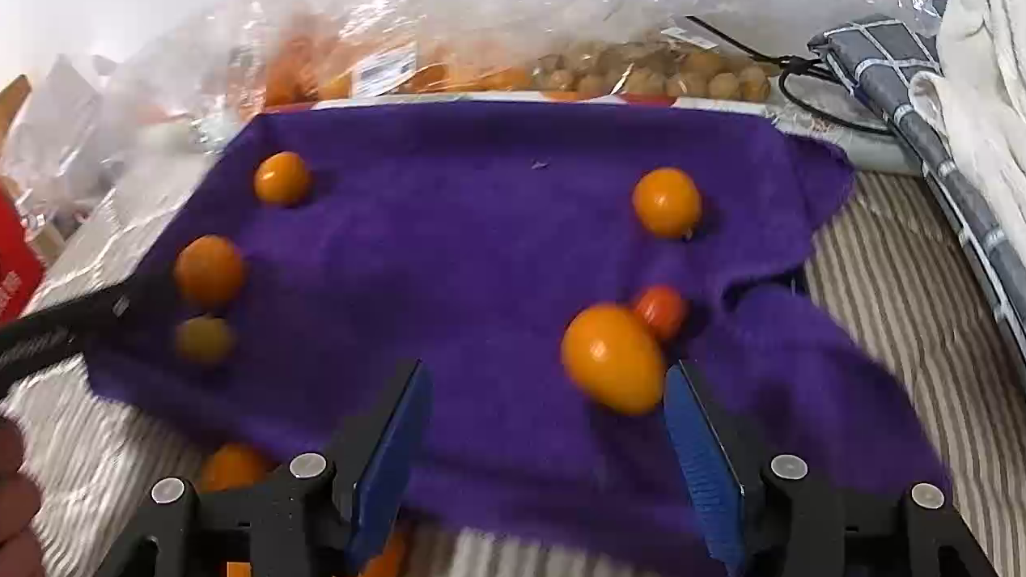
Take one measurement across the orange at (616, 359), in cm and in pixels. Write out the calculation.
Actual span ≈ 3.0 cm
Endpoints: (585, 392), (647, 329)
Apparent span = √((647 − 585)² + (392 − 329)²) = 88 px
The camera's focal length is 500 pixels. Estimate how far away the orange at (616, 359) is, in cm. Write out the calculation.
Distance from the camera = focal length × actual span ÷ apparent span = 500 × 3.0 ÷ 88 = 17.0 cm
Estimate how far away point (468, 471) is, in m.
0.16
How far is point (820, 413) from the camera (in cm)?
12.9
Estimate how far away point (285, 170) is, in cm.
26.9
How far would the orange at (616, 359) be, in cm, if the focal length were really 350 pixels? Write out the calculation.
Distance from the camera = focal length × actual span ÷ apparent span = 350 × 3.0 ÷ 88 = 11.9 cm
